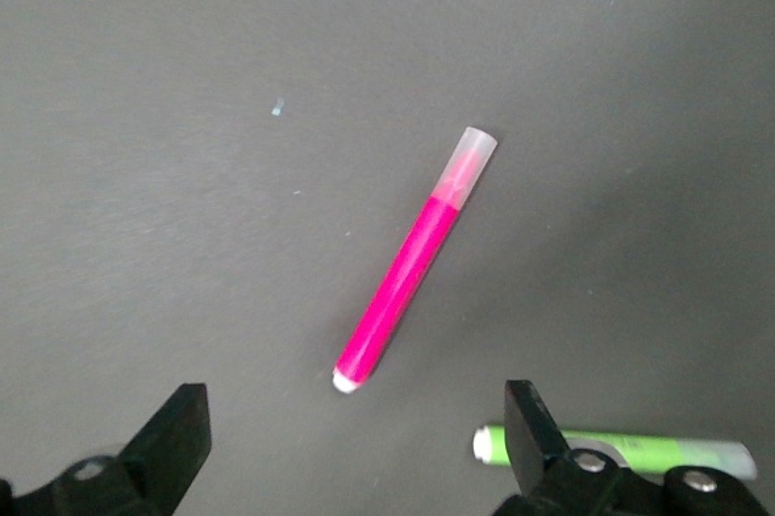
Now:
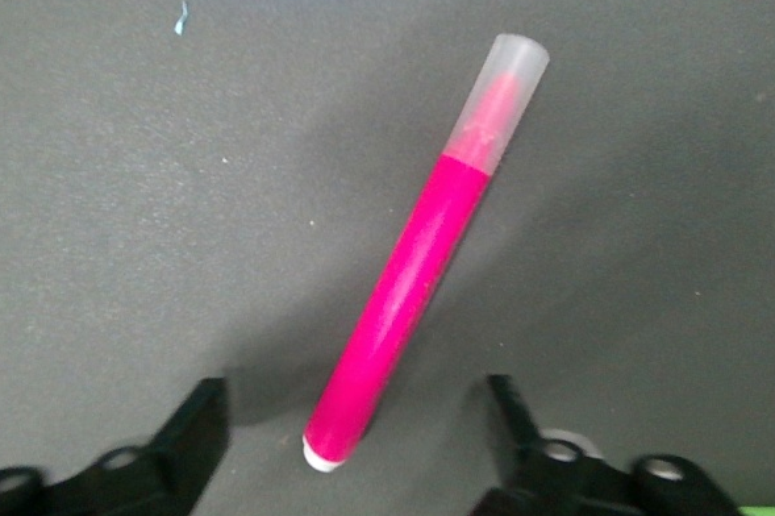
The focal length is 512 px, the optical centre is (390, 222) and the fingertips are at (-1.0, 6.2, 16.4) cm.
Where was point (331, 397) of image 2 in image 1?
[353, 346]
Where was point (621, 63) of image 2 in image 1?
[543, 146]
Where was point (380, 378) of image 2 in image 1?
[386, 332]
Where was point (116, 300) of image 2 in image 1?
[220, 277]
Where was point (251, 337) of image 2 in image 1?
[304, 303]
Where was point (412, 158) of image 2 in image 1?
[412, 197]
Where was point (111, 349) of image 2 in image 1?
[213, 308]
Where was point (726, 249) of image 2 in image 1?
[608, 265]
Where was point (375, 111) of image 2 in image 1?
[391, 167]
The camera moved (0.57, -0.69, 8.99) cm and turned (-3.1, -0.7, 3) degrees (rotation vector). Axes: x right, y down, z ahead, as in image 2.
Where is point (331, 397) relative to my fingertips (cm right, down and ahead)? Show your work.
In image 1: (353, 346)
Lens distortion: small
Without the rotation = (353, 346) rotated by (3.1, 0.7, -3) degrees = (365, 319)
Parallax in y = 319 - 397 = -78 px
Pixels from centre = 319 - 222 = 97 px
Depth = (focal length · move down - pixels from centre · move ahead) / parallax = (512 · (-0.69) - 97 · 8.99) / (-78) = (-353.28 - 872.03) / (-78) = -1225.31 / (-78) = 15.7 cm
Right of the camera = (x - centre x) · depth / focal length = (331 - 390) · 15.7 / 512 = -1.8 cm
Down from the camera = (y - centre y) · depth / focal length = (397 - 222) · 15.7 / 512 = 5.4 cm
From the fingertips = (right, down, depth) - fingertips = (-1.8, 5.4, 15.7) - (-1.0, 6.2, 16.4) = (-0.8, -0.8, -0.7) cm
Is that point where the fingertips would close? yes
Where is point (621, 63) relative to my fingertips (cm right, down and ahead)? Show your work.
In image 1: (543, 146)
Lens distortion: small
Without the rotation = (543, 146) rotated by (3.1, 0.7, -3) degrees = (546, 109)
Parallax in x = 546 - 621 = -75 px
Pixels from centre = 546 - 390 = 156 px
Depth = (focal length · move right - pixels from centre · move ahead) / parallax = (512 · 0.57 - 156 · 8.99) / (-75) = (291.84 - 1402.44) / (-75) = -1110.6 / (-75) = 14.8 cm
Right of the camera = (x - centre x) · depth / focal length = (621 - 390) · 14.8 / 512 = 6.7 cm
Down from the camera = (y - centre y) · depth / focal length = (63 - 222) · 14.8 / 512 = -4.6 cm
From the fingertips = (right, down, depth) - fingertips = (6.7, -4.6, 14.8) - (-1.0, 6.2, 16.4) = (7.7, -10.8, -1.6) cm
Is that point where the fingertips would close? no
